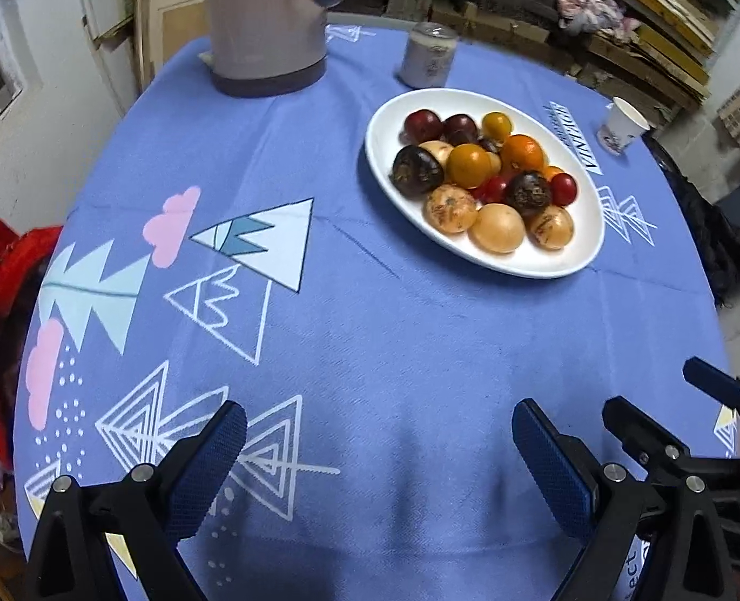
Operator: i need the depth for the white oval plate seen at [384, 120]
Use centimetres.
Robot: 30 cm
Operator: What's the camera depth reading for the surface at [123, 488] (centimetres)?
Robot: 6 cm
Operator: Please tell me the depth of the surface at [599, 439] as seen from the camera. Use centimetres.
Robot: 22 cm
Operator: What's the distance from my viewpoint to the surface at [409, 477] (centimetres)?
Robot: 20 cm
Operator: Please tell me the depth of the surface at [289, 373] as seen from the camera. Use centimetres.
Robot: 22 cm
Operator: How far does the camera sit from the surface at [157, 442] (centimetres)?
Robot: 19 cm
